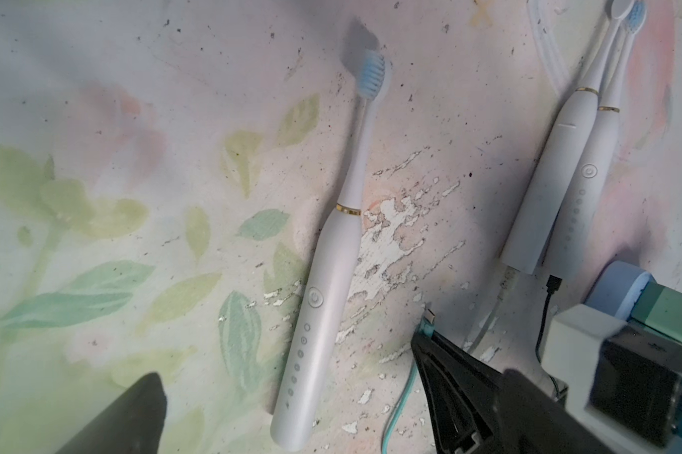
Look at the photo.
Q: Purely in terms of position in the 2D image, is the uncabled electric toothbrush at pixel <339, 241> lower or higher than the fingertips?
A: The uncabled electric toothbrush at pixel <339, 241> is higher in the 2D image.
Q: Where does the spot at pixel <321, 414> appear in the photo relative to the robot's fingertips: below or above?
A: In the photo, the spot at pixel <321, 414> is below the robot's fingertips.
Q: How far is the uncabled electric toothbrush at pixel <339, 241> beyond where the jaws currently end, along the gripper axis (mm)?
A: For the fingertips to be even with the uncabled electric toothbrush at pixel <339, 241>, the arm must advance 85 millimetres.
